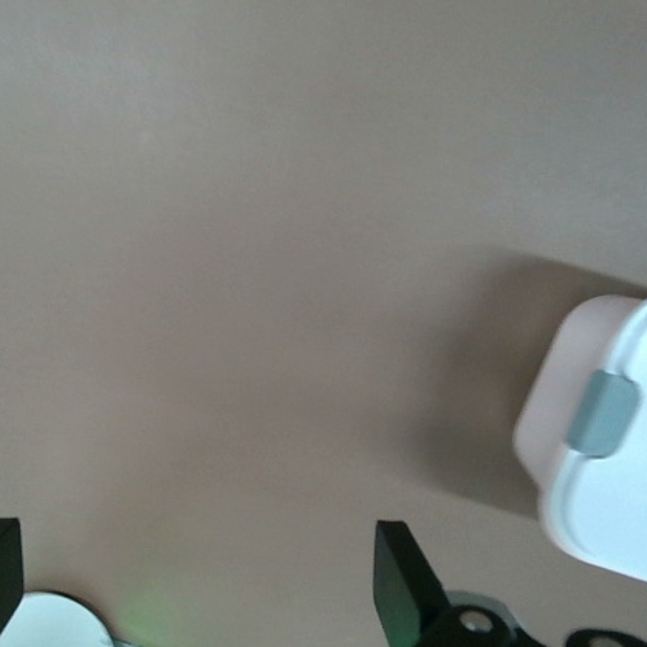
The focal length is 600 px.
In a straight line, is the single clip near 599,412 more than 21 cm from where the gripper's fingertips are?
yes
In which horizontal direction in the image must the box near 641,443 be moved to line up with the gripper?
left
